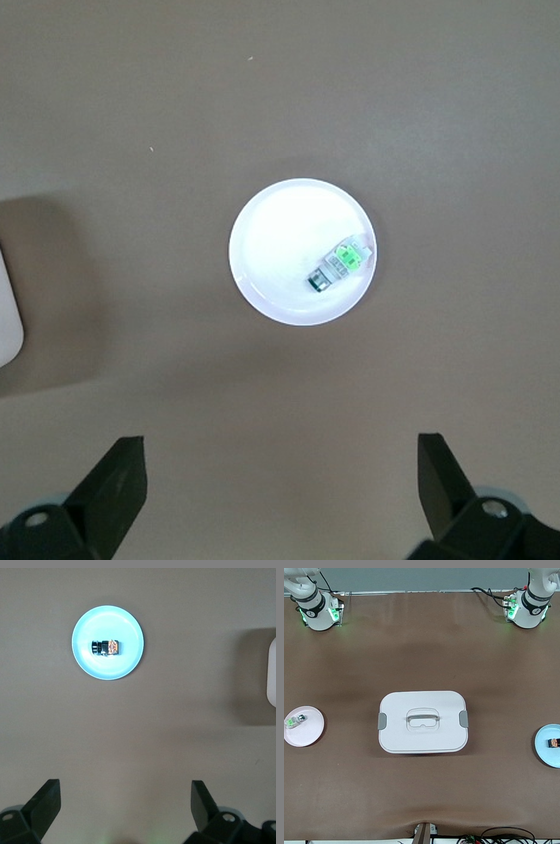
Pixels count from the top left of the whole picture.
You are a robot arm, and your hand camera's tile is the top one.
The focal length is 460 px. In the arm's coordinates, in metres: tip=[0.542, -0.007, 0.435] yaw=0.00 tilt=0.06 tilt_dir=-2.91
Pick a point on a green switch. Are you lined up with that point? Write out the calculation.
Green switch: pixel (340, 263)
Where the gripper would land: (321, 279)
Offset right in the image ≈ 0.024 m
Offset up in the image ≈ 0.020 m
Image right, in the arm's axes = (cos(yaw), sin(yaw)) = (cos(0.00), sin(0.00)) = (1.000, 0.000)
Image up, in the arm's axes = (-sin(yaw), cos(yaw)) = (0.000, 1.000)
Move = offset right × image right + offset up × image up = 0.024 × (1.000, 0.000) + 0.020 × (0.000, 1.000) = (0.024, 0.020) m
Goal = tip + move = (0.542, -0.007) + (0.024, 0.020) = (0.566, 0.013) m
Length of the move = √(0.024² + 0.020²) = 0.031 m
Lined up (within 0.02 m)? 0.031 ≥ 0.02, so no
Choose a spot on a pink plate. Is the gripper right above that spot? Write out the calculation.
Pink plate: pixel (274, 244)
Where the gripper would land: (321, 279)
Offset right in the image ≈ -0.059 m
Offset up in the image ≈ 0.042 m
Image right, in the arm's axes = (cos(yaw), sin(yaw)) = (cos(0.00), sin(0.00)) = (1.000, 0.000)
Image up, in the arm's axes = (-sin(yaw), cos(yaw)) = (0.000, 1.000)
Move = offset right × image right + offset up × image up = -0.059 × (1.000, 0.000) + 0.042 × (0.000, 1.000) = (-0.059, 0.042) m
Goal = tip + move = (0.542, -0.007) + (-0.059, 0.042) = (0.483, 0.035) m
Length of the move = √((-0.059)² + 0.042²) = 0.072 m
Lined up (within 0.02 m)? 0.072 ≥ 0.02, so no
